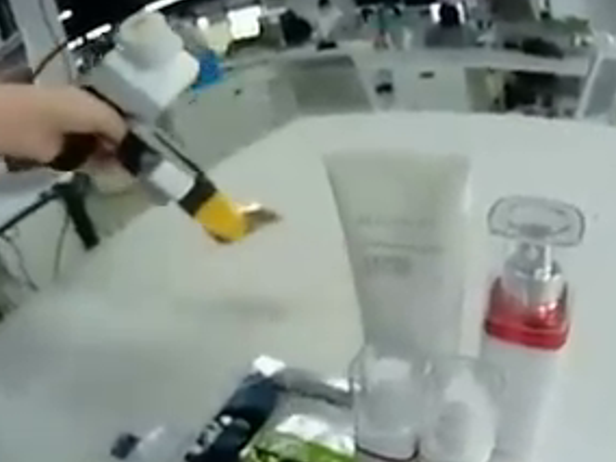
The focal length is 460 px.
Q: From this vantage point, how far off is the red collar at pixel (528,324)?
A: 16.5 centimetres
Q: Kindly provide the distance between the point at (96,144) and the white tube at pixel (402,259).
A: 27.6 centimetres
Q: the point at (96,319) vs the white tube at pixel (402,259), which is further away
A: the point at (96,319)
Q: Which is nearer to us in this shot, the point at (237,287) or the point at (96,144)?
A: the point at (96,144)
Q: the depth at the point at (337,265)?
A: 49.1 centimetres
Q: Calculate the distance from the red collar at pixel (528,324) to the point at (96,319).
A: 46.7 centimetres
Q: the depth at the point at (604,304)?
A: 35.8 centimetres
